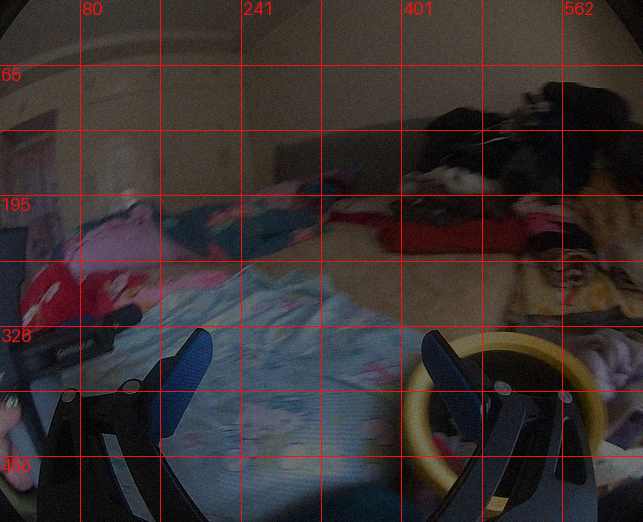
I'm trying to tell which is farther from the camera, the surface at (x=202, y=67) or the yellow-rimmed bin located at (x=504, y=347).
surface at (x=202, y=67)
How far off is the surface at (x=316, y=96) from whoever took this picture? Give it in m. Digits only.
2.03
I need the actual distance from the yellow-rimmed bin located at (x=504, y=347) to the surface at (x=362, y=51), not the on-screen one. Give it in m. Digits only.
2.17
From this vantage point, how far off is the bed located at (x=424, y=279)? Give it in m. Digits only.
0.61
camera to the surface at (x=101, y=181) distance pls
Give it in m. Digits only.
1.83
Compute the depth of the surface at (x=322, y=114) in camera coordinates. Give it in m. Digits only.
2.05
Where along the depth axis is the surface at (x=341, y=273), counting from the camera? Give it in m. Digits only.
0.74
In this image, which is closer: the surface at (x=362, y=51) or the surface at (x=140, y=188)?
surface at (x=362, y=51)
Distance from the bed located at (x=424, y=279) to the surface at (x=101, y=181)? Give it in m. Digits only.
2.91
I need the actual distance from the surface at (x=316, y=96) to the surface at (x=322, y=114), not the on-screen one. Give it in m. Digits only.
0.22
